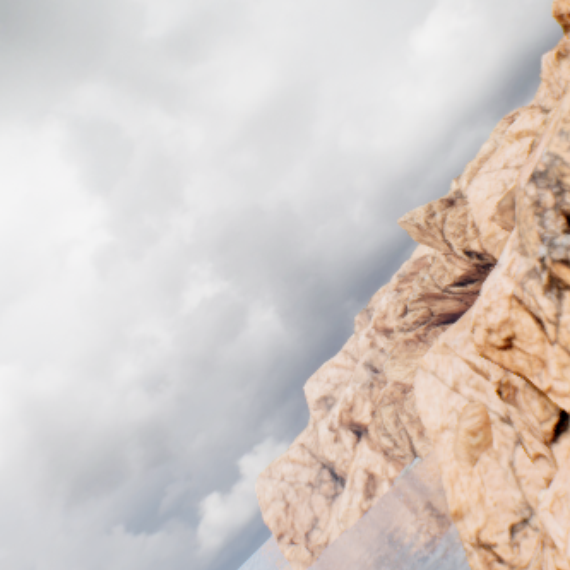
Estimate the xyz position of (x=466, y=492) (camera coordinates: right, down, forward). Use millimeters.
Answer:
(16374, 18327, 57090)

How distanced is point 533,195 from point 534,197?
0.45 ft

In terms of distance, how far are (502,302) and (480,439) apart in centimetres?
2420

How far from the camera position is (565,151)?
2827 cm

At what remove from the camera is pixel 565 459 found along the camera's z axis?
36.4 m

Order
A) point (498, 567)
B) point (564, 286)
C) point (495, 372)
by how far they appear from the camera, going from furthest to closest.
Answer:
point (498, 567), point (495, 372), point (564, 286)

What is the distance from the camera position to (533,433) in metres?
40.0

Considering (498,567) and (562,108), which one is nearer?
(562,108)

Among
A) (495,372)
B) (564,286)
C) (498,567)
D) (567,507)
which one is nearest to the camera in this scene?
(564,286)

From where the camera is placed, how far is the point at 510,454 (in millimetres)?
52488

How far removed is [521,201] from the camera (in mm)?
31715

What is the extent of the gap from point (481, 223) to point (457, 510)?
2720 centimetres

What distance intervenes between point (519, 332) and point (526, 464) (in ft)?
70.5

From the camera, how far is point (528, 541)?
52642 millimetres

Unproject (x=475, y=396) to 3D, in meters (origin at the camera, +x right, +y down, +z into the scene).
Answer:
(17.02, 9.37, 55.01)

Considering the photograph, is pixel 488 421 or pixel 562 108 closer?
pixel 562 108

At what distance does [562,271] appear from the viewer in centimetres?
2890

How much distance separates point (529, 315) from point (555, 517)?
12.0 m

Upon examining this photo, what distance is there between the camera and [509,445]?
52.6 metres

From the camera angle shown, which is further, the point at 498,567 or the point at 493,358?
the point at 498,567

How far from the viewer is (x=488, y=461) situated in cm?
5490

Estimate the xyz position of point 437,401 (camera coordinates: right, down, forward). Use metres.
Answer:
(14.73, 10.71, 59.32)

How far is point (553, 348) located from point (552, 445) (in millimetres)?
8375
